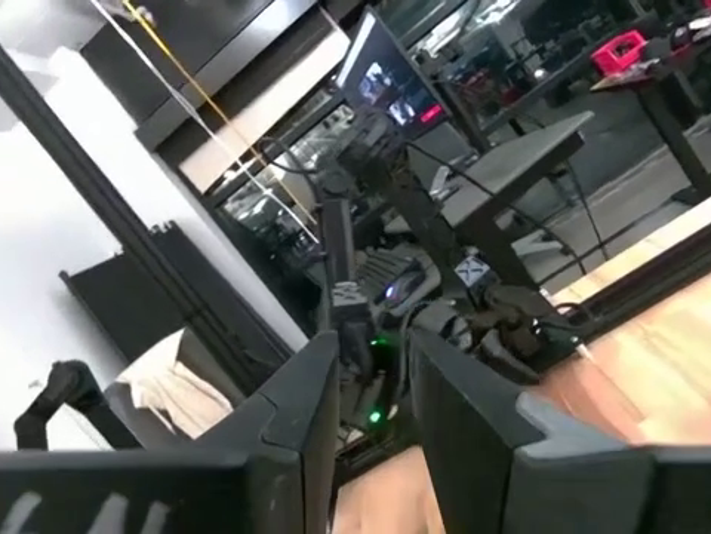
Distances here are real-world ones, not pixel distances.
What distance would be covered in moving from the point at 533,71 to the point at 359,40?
103.51 inches

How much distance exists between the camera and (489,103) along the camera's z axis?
136.75 inches

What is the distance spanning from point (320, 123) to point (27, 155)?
2.15 metres

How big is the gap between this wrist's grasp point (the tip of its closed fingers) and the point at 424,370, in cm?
1.9

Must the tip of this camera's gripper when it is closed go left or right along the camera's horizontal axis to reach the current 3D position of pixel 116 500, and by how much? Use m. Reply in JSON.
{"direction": "left", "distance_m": 0.024}

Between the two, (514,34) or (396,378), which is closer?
(396,378)

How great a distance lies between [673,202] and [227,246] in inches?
110.26

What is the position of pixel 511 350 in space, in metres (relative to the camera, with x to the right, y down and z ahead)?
(0.214, 0.115, 0.672)

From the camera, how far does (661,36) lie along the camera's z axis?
214.8 cm

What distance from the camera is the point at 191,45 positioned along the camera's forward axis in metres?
3.24

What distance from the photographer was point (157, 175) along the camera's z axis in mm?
3428

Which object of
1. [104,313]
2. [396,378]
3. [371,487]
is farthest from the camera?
[104,313]

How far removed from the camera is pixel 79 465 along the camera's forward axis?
1.36 inches

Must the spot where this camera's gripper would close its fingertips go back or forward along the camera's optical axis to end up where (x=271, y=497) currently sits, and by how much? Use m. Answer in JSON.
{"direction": "back", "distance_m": 0.066}

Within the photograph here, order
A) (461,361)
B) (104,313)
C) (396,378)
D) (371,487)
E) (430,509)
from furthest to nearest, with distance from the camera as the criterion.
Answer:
1. (104,313)
2. (371,487)
3. (396,378)
4. (430,509)
5. (461,361)

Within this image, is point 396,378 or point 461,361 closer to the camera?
point 461,361

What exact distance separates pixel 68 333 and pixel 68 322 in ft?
0.23

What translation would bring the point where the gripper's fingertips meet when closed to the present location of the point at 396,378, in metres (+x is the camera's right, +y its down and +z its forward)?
(0.042, 0.116, 0.472)

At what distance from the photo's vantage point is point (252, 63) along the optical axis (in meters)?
3.35

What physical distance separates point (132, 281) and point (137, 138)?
3.394ft

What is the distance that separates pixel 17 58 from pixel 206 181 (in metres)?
1.46

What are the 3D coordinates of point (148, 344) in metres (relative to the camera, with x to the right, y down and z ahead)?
(-1.338, 0.504, 3.053)

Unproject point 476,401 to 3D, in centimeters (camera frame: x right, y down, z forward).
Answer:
(1.8, 2.0, 7.2)

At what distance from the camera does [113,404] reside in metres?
1.77

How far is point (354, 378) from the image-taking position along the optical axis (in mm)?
578

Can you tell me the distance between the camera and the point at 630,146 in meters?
3.43
